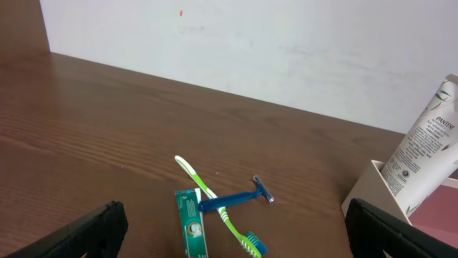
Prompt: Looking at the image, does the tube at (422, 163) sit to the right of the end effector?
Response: yes

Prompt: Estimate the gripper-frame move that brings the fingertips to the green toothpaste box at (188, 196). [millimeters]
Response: Go 53mm to the left, 133mm down and 156mm forward.

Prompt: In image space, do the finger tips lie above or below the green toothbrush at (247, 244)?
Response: In the picture, the finger tips are above the green toothbrush at (247, 244).

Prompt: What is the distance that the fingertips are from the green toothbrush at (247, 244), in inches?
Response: My estimate: 7.3in.

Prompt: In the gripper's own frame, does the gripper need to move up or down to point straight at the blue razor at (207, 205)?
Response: To aim directly at the blue razor at (207, 205), the end effector must shift, in its own frame, down.

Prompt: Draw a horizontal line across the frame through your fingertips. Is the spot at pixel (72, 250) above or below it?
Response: In the frame, the spot at pixel (72, 250) is below the fingertips.

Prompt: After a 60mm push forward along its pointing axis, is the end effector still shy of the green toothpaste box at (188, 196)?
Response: yes

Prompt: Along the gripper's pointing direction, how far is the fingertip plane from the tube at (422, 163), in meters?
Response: Estimated 0.132m.

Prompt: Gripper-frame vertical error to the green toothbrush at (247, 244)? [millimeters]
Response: For the arm to point straight at the green toothbrush at (247, 244), its up/down shift in the end effector's frame is 153mm down.

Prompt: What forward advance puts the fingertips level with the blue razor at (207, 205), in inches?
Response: The blue razor at (207, 205): 5.6in.

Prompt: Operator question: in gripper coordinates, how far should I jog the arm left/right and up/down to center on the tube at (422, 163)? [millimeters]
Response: In the gripper's frame, pointing the fingers straight at the tube at (422, 163) calls for a shift of 202mm to the right and 67mm down.

